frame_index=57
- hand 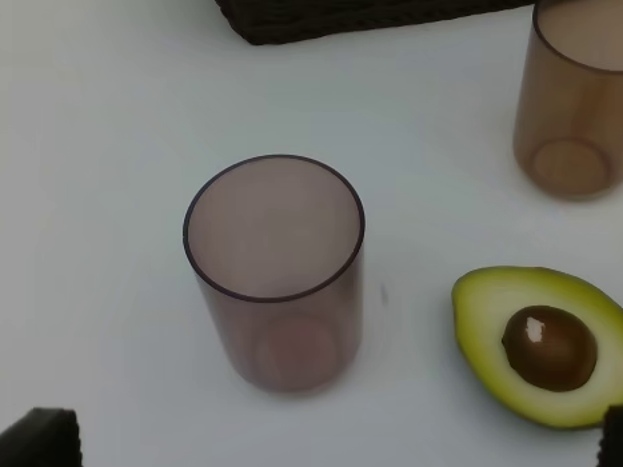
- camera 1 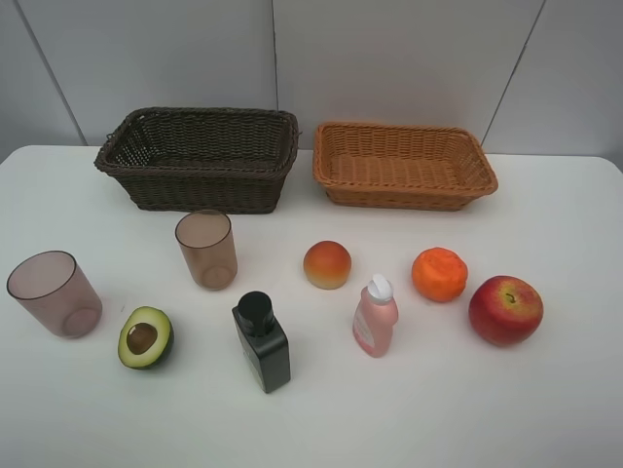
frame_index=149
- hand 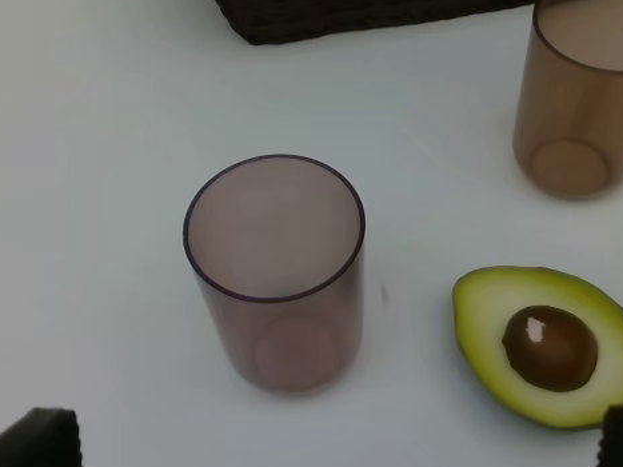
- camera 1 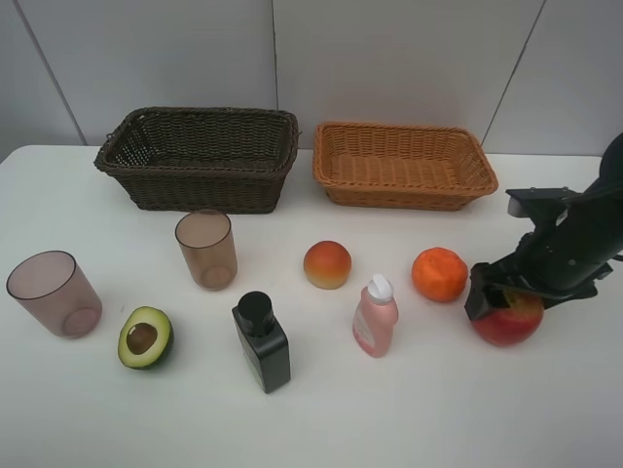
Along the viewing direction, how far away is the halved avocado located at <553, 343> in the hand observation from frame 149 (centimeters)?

Maybe 34.1 centimetres.

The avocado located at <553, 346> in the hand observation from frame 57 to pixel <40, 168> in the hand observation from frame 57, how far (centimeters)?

It comes to 30.2 centimetres.

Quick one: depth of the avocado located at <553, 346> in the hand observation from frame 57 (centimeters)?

Maybe 34.1 centimetres.

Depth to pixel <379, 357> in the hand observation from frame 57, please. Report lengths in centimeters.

It's roughly 39.3 centimetres from the lens.

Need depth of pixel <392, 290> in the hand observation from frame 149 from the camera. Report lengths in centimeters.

Estimated at 41.4 centimetres.

